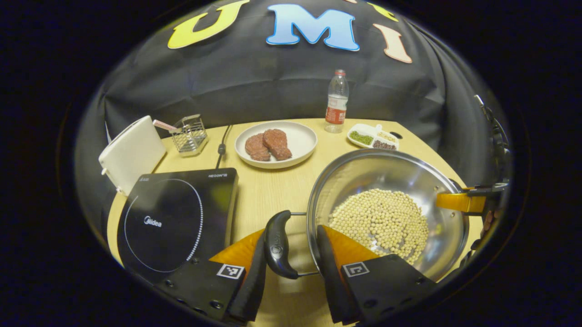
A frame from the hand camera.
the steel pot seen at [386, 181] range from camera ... 8.9 in
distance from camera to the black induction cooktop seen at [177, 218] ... 5.8 in
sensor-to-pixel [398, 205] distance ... 7.6 in
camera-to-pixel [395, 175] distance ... 8.7 in
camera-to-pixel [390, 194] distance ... 8.5 in
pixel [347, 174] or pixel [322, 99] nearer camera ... Pixel [347, 174]
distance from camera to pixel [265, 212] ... 9.0 in
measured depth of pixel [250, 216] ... 8.7 in
